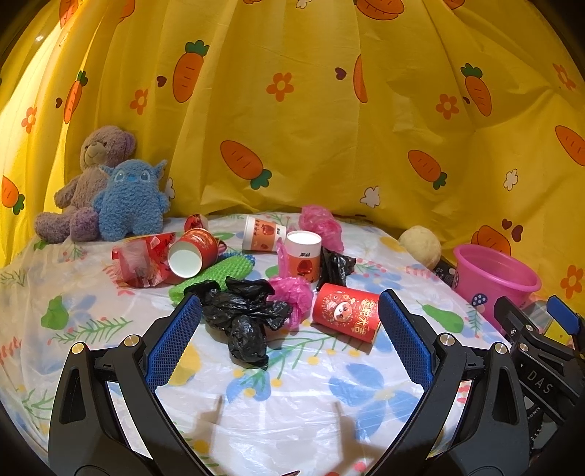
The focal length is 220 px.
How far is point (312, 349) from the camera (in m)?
0.231
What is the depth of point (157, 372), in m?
0.061
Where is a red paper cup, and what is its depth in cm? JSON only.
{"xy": [348, 311], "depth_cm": 23.4}
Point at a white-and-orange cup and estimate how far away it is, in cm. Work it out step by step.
Location: (260, 233)
Opposite edges: (262, 251), (266, 220)
Size in the image = √((266 − 262)² + (251 − 220)²) = 31 px
Actual size ≈ 6.0 cm
Distance = focal length × actual size / size in the image = 220 × 6.0 / 31 = 42.6 cm
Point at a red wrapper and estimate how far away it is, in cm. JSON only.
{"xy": [141, 265], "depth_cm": 28.7}
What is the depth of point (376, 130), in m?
0.520
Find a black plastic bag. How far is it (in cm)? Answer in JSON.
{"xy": [338, 266], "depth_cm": 33.8}
